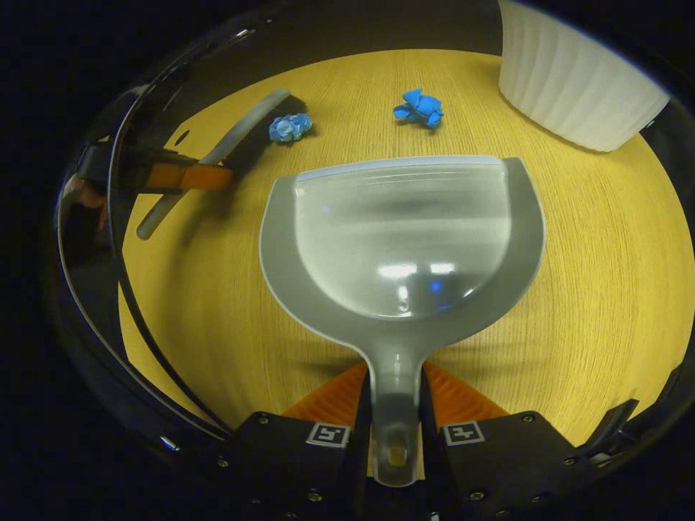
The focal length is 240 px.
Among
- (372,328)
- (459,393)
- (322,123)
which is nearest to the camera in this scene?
(459,393)

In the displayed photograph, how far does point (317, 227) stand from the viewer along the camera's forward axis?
0.548 feet

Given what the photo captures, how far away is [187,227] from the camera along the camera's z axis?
228 mm

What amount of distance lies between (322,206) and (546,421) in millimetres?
190

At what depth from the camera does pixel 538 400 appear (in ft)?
0.305

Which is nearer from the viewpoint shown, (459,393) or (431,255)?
(459,393)

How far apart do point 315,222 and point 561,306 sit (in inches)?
7.12

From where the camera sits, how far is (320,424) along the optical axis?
2.73 inches

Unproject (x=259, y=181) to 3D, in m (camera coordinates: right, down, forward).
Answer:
(-0.084, -0.084, 0.202)

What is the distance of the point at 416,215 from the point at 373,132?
98 millimetres

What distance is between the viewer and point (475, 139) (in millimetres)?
146

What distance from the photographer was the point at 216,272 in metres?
0.196

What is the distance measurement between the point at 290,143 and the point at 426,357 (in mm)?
228

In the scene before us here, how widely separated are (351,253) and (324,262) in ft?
0.065

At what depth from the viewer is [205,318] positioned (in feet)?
0.632

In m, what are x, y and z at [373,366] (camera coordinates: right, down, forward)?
(0.012, 0.060, 0.109)

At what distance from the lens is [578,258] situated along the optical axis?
0.104 meters

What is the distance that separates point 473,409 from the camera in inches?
2.87

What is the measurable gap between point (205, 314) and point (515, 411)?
27.3 centimetres

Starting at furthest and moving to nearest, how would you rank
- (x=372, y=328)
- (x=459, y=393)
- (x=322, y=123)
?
1. (x=322, y=123)
2. (x=372, y=328)
3. (x=459, y=393)

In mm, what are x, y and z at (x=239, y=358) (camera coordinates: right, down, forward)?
(-96, 91, 174)

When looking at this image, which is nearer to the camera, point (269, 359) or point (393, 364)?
point (393, 364)

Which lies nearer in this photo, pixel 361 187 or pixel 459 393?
pixel 459 393
